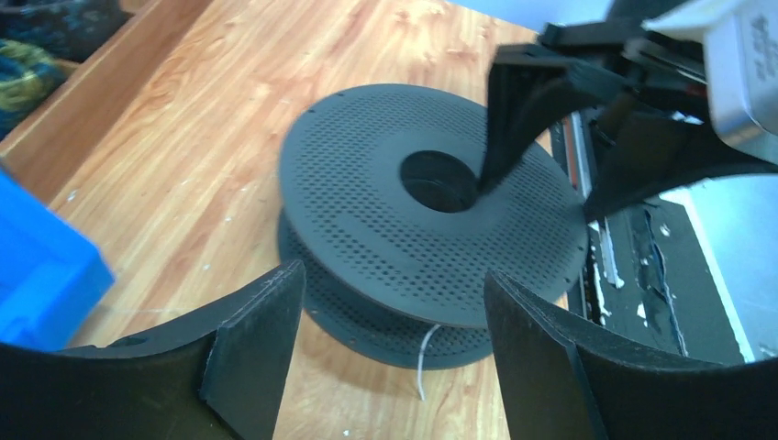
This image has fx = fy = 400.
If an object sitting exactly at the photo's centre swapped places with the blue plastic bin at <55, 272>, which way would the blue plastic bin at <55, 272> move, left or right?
right

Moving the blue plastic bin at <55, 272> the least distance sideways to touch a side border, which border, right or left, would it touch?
left

